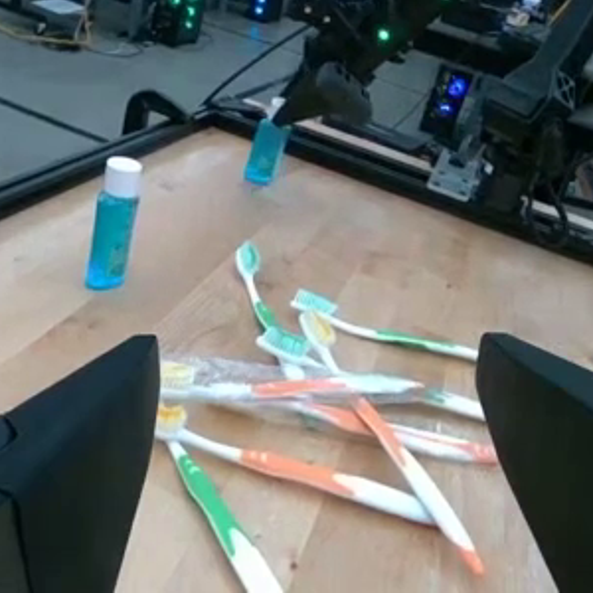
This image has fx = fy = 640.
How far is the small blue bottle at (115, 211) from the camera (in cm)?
44.3
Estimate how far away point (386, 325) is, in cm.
49.7
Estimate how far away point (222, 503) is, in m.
0.304
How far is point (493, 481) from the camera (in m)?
0.370
